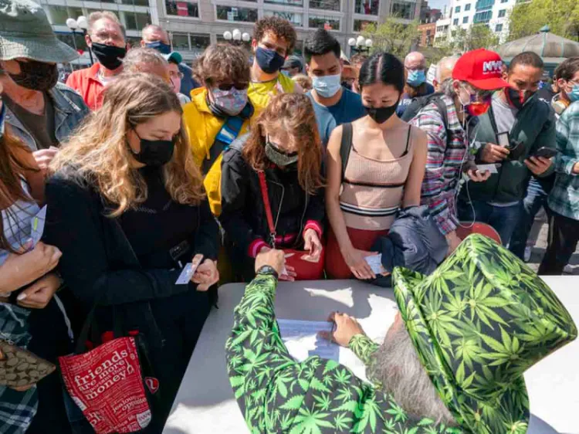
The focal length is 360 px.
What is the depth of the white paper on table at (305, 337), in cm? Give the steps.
Edge pixels: (278, 319), (338, 360)
Actual span ≈ 30.7 cm
Apparent span = √((338 - 278)² + (360 - 319)²) = 73 px
Depth = focal length × actual span / apparent span = 360 × 30.7 / 73 = 151.4 cm
